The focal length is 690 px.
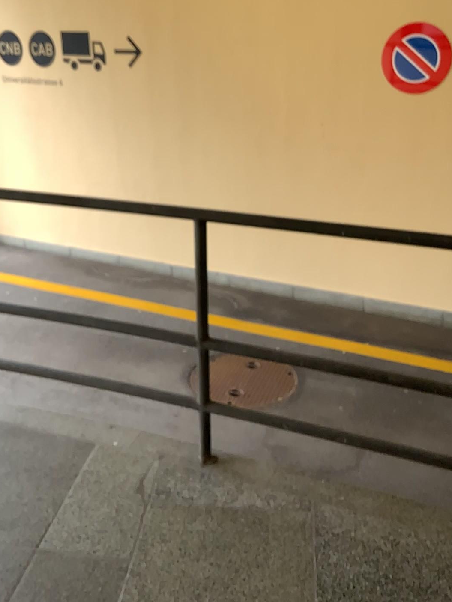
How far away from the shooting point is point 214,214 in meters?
2.12

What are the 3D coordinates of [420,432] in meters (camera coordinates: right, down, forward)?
(1.16, 0.78, 4.20)

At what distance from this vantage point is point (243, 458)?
2642mm

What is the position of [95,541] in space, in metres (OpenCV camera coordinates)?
(-0.40, 0.73, 2.14)

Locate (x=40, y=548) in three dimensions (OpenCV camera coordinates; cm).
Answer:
(-56, 74, 212)

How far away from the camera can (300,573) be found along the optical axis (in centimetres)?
202

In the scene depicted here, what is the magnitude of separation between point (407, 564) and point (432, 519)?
0.70 ft

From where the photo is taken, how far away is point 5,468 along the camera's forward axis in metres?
2.46

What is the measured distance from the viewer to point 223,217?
216cm

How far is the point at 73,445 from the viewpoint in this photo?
2.58 meters

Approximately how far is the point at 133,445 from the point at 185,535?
0.52m

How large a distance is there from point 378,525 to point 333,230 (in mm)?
932

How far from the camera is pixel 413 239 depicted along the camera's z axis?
1.91m

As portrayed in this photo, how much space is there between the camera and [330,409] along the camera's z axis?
4387 millimetres

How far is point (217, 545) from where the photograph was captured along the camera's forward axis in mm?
2130
